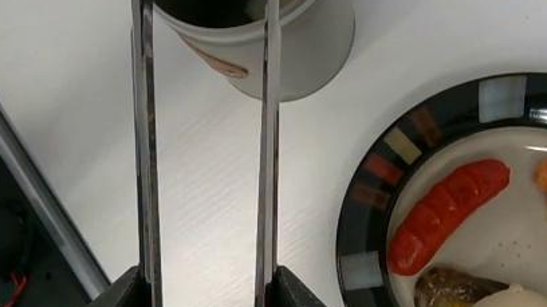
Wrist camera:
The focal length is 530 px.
Which thirds line would the red sausage have to cross the centre of the frame to reach: left or right?
=> Left
A crop window starts centred on the image; to bring it closer to the red sausage, should it slide right or left?
=> Right
Pulling the plate at (522, 119) toward the side edge of the photo it's closest to: right or left?
=> Right
